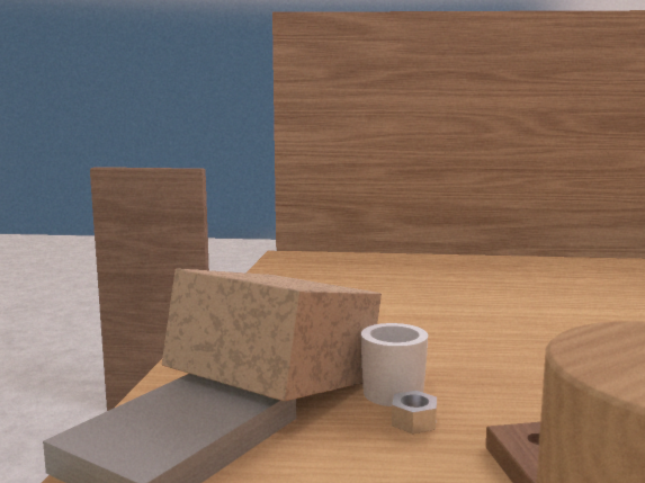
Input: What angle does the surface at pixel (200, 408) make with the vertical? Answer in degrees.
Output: 90
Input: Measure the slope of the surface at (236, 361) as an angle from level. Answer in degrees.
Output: 76
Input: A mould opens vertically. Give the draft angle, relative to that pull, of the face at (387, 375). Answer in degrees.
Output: 3
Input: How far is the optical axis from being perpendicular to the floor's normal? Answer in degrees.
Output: 11
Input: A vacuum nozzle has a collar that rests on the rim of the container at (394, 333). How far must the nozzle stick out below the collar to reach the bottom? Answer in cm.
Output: 3
